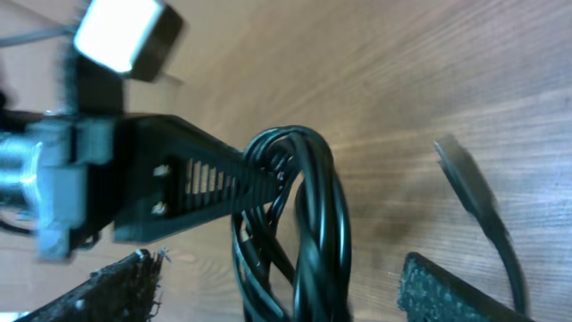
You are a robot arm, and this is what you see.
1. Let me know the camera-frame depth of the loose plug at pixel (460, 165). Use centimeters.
The camera is 22 cm from the loose plug at pixel (460, 165).
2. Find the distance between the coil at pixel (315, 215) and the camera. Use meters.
The camera is 0.10 m from the coil at pixel (315, 215).
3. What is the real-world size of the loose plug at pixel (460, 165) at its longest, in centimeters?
8 cm, roughly.
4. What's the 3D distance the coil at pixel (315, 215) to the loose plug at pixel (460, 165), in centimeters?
roughly 18 cm
